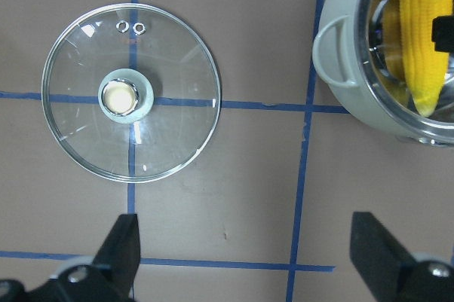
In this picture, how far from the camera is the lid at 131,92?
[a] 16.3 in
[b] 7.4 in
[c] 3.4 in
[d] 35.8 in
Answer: [a]
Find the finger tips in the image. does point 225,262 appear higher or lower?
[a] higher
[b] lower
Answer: [b]
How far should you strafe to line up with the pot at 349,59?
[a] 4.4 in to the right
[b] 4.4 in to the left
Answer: [a]
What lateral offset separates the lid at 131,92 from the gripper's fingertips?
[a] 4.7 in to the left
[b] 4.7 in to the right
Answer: [a]
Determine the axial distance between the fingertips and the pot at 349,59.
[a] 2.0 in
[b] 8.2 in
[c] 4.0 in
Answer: [b]
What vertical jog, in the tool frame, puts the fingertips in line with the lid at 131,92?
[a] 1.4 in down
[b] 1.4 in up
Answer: [b]
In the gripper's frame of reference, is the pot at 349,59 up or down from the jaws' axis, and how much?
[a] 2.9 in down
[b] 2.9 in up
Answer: [b]
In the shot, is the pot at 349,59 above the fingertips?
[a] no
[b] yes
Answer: [b]
